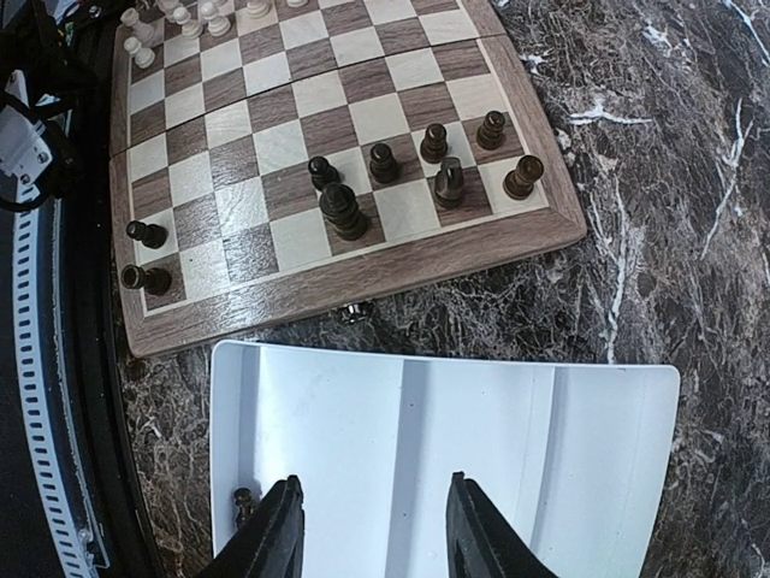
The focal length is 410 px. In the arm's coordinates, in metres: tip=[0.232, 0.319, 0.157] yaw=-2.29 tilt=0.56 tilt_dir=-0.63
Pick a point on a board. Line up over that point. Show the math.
Board: pixel (218, 129)
Going straight down, the gripper lands at: (390, 406)
Gap right in the image ≈ -0.106 m
Gap up in the image ≈ 0.170 m
Image right, in the arm's axes = (cos(yaw), sin(yaw)) = (cos(-2.29), sin(-2.29)) = (-0.659, -0.752)
Image up, in the arm's axes = (-sin(yaw), cos(yaw)) = (0.752, -0.659)
Move = gap right × image right + gap up × image up = -0.106 × (-0.659, -0.752) + 0.170 × (0.752, -0.659) = (0.198, -0.032) m
Target = tip + move = (0.232, 0.319) + (0.198, -0.032) = (0.430, 0.287) m
Length of the move = √(0.198² + (-0.032)²) = 0.201 m
Lined up already (within 0.02 m)? 0.201 ≥ 0.02, so no
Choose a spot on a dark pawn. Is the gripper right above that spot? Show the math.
Dark pawn: pixel (338, 204)
Going straight down, the gripper lands at: (390, 406)
Gap right in the image ≈ -0.019 m
Gap up in the image ≈ 0.098 m
Image right, in the arm's axes = (cos(yaw), sin(yaw)) = (cos(-2.29), sin(-2.29)) = (-0.659, -0.752)
Image up, in the arm's axes = (-sin(yaw), cos(yaw)) = (0.752, -0.659)
Move = gap right × image right + gap up × image up = -0.019 × (-0.659, -0.752) + 0.098 × (0.752, -0.659) = (0.086, -0.050) m
Target = tip + move = (0.232, 0.319) + (0.086, -0.050) = (0.318, 0.269) m
Length of the move = √(0.086² + (-0.050)²) = 0.099 m
Lined up (within 0.02 m)? 0.099 ≥ 0.02, so no
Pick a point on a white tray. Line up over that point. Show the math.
White tray: pixel (566, 444)
Going straight down, the gripper lands at: (390, 406)
Gap right in the image ≈ 0.108 m
Gap up in the image ≈ -0.029 m
Image right, in the arm's axes = (cos(yaw), sin(yaw)) = (cos(-2.29), sin(-2.29)) = (-0.659, -0.752)
Image up, in the arm's axes = (-sin(yaw), cos(yaw)) = (0.752, -0.659)
Move = gap right × image right + gap up × image up = 0.108 × (-0.659, -0.752) + (-0.029) × (0.752, -0.659) = (-0.093, -0.062) m
Target = tip + move = (0.232, 0.319) + (-0.093, -0.062) = (0.139, 0.257) m
Length of the move = √((-0.093)² + (-0.062)²) = 0.112 m
Lined up already (within 0.02 m)? 0.112 ≥ 0.02, so no
